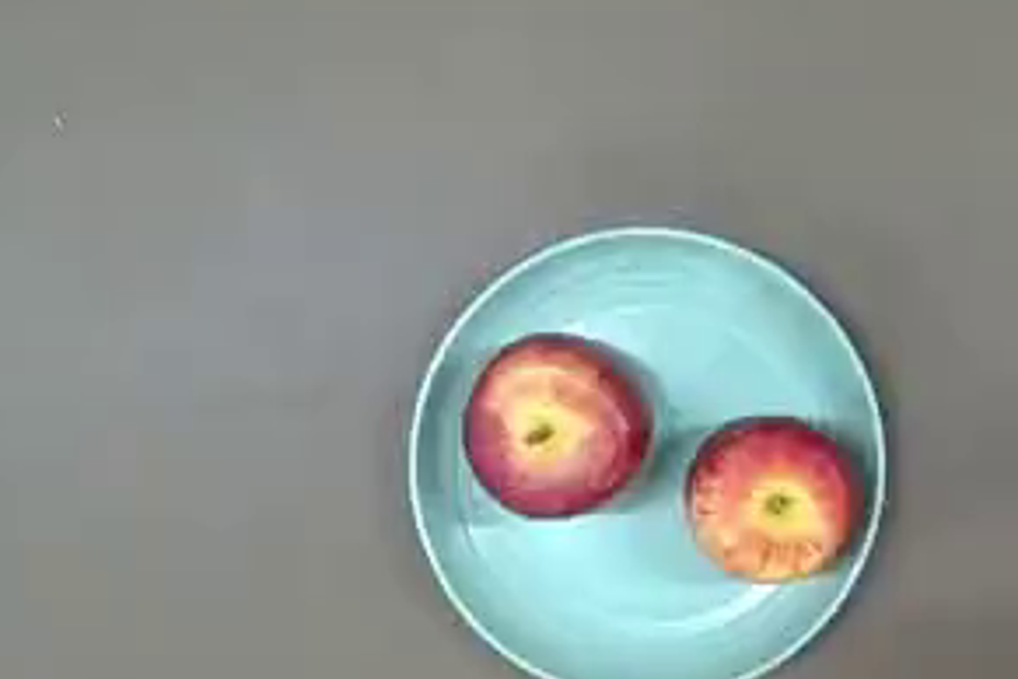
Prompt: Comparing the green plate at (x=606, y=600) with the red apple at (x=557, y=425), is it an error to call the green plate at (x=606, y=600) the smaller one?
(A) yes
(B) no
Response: (A) yes

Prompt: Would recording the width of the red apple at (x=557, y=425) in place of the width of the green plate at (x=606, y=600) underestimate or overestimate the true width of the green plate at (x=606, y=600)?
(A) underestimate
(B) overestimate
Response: (A) underestimate

